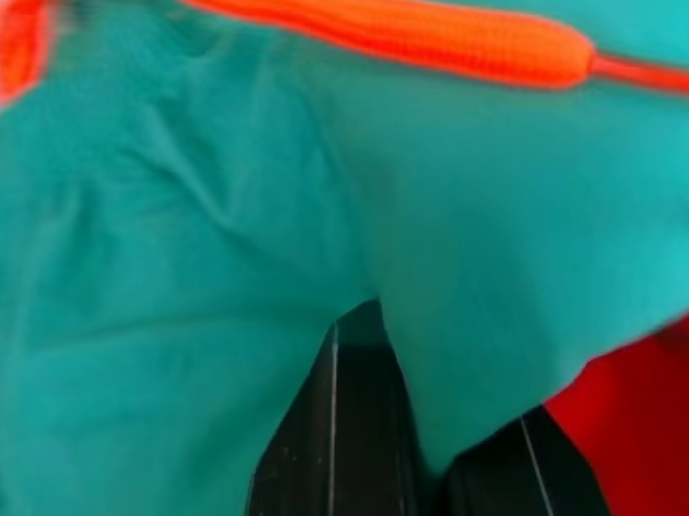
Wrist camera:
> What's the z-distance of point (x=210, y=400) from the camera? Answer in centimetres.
10.0
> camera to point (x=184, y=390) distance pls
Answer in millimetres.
103
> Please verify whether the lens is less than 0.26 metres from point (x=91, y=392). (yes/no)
yes
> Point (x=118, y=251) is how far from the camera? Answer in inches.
4.7
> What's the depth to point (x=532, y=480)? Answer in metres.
0.061
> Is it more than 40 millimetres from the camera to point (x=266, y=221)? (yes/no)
yes
